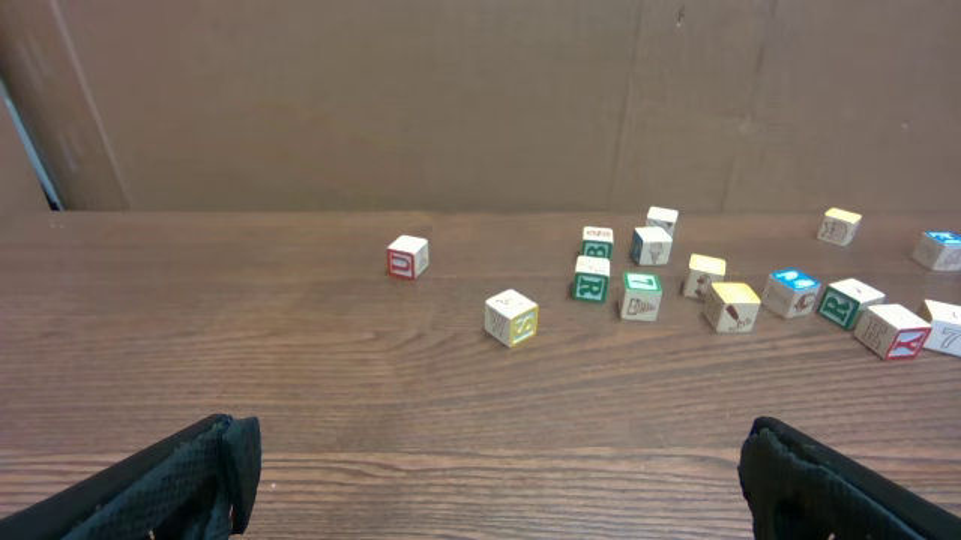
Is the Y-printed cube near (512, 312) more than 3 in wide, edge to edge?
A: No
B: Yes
A: No
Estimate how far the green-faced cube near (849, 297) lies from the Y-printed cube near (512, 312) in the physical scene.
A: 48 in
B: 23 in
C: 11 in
C: 11 in
